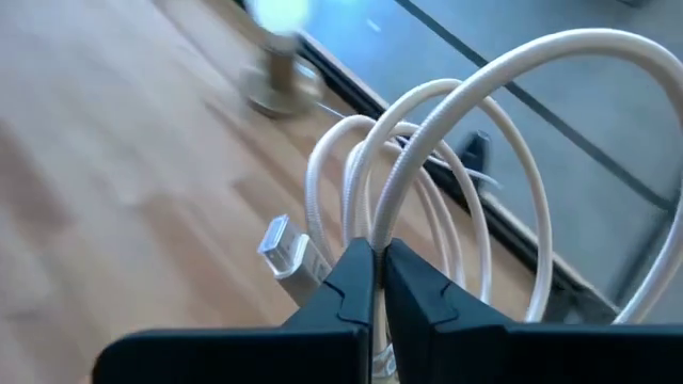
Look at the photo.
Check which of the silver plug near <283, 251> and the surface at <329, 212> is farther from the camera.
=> The surface at <329, 212>.
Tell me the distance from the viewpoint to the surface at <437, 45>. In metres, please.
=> Around 1.931 metres.
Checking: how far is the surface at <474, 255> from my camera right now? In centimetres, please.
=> Around 39.3 centimetres.
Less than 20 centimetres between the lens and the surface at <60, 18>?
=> No.
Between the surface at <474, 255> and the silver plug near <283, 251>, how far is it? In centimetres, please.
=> Around 28.9 centimetres.
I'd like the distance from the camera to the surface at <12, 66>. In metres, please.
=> Around 0.407 metres.
